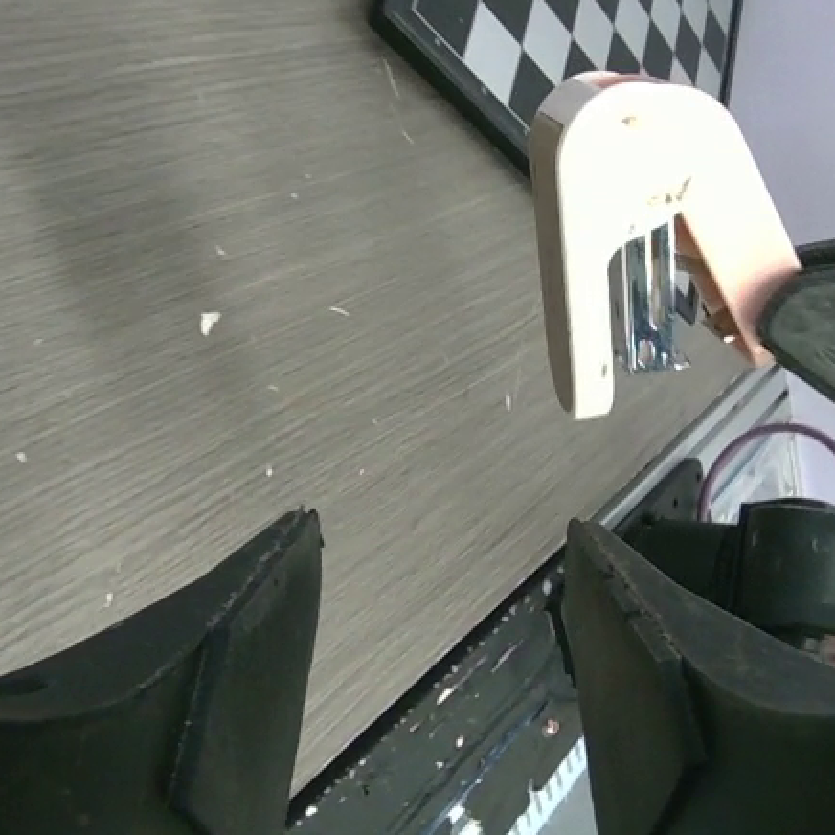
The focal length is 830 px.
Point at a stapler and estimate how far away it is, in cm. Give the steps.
Position in the image: (665, 238)
Endpoints: (539, 250), (783, 226)
Span in pixels = sqrt((783 - 539)^2 + (250 - 226)^2) = 245 px
Actual span: about 4.5 cm
Distance from the camera = focal length * actual span / span in pixels = 830 * 4.5 / 245 = 15.2 cm
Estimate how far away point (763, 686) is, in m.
0.070
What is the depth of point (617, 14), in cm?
48.9
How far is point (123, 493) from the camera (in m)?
0.283
